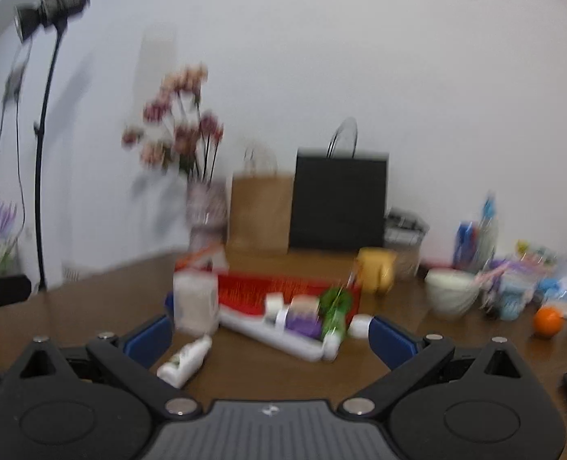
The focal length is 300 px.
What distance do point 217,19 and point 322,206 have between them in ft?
2.703

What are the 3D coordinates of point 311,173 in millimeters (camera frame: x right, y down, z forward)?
(77, -151, 809)

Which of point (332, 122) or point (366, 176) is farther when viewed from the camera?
point (332, 122)

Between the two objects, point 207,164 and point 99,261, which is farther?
point 99,261

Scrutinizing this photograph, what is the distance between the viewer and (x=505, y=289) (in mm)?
499

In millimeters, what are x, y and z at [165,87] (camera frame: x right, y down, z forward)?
(-333, -415, 756)

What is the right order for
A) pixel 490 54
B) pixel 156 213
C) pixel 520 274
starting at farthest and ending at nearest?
pixel 156 213 → pixel 490 54 → pixel 520 274

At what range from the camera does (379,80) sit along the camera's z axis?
82.6 cm

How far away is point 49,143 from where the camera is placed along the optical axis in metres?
1.205

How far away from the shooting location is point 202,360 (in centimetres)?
32.6

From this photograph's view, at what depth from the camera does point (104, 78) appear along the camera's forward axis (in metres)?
1.076

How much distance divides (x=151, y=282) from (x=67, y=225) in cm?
97.2

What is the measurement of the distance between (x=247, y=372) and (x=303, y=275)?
1.290ft

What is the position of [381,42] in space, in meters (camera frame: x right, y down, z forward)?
(0.319, -0.610, 0.805)

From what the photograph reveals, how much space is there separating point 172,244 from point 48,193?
876 mm

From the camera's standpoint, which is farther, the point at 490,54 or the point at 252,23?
the point at 252,23

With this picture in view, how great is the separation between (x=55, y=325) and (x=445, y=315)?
690 millimetres

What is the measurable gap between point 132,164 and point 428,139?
41.70 inches

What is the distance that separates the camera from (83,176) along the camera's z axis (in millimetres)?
1150

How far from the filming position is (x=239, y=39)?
0.915 metres

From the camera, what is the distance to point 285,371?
0.336 m

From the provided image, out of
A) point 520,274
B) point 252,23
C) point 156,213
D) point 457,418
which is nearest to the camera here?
point 457,418

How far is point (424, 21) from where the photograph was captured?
0.755 metres
